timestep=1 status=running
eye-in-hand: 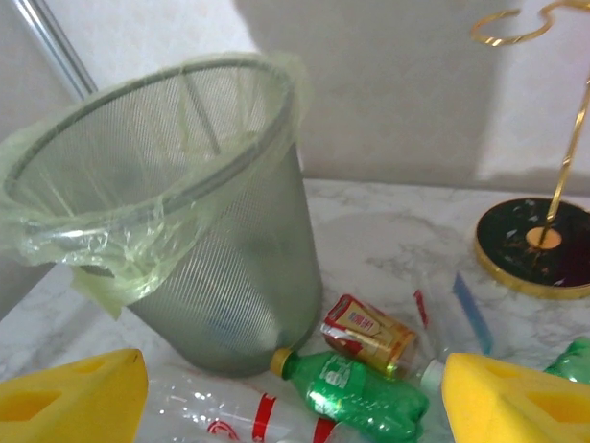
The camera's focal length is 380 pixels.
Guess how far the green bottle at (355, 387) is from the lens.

Approx. 35.1cm

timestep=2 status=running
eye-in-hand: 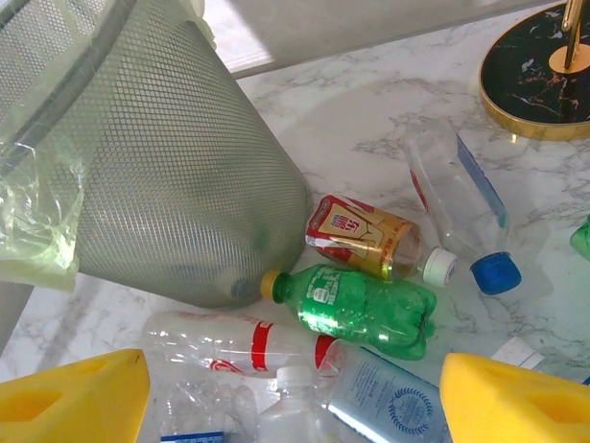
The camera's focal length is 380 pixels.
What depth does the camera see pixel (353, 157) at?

Approx. 44.4cm

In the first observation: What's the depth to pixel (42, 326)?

Approx. 57.8cm

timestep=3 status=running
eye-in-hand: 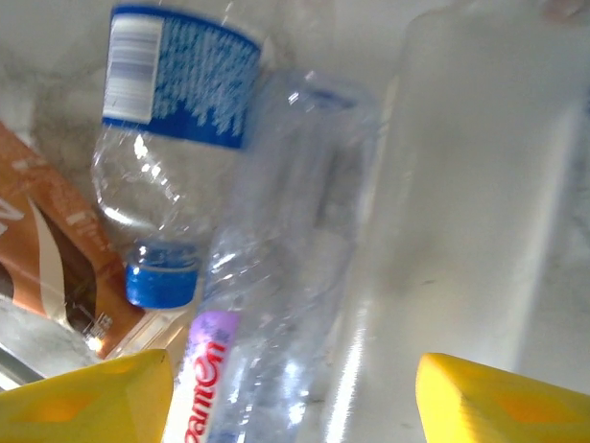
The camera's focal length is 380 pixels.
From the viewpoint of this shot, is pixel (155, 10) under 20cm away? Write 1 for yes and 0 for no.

1

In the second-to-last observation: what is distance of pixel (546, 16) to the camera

Approx. 38.4cm

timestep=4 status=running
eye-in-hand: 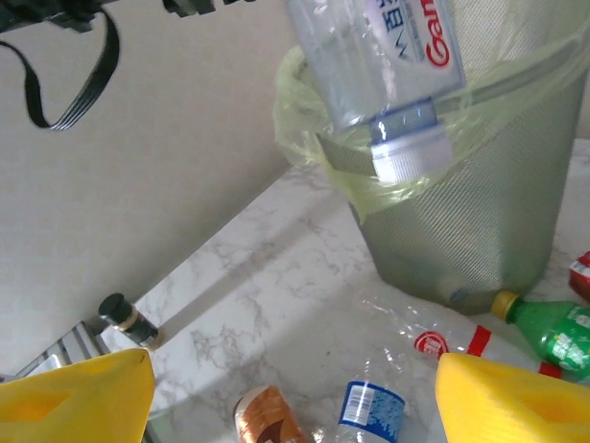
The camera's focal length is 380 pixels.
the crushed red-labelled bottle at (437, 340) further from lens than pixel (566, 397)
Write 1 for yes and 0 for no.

1

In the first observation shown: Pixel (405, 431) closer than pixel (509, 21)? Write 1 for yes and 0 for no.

1

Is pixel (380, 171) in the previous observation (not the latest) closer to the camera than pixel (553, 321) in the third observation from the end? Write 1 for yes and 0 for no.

1

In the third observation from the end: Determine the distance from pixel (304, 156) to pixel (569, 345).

Approx. 33.1cm

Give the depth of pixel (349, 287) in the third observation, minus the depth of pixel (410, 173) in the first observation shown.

-46.2cm

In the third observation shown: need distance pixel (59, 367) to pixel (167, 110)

Approx. 17.3cm

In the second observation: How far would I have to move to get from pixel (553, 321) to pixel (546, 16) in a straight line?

Approx. 30.6cm

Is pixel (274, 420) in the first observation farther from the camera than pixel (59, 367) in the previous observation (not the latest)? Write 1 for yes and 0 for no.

1

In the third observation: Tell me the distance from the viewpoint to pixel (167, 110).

Approx. 12.7cm

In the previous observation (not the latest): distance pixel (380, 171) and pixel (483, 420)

Approx. 11.9cm

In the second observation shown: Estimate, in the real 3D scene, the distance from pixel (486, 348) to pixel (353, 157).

Approx. 24.4cm

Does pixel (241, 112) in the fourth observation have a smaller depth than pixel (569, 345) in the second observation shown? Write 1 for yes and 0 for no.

0

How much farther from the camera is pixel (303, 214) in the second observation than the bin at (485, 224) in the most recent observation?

8.7cm

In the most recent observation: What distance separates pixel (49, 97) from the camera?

Approx. 55.4cm

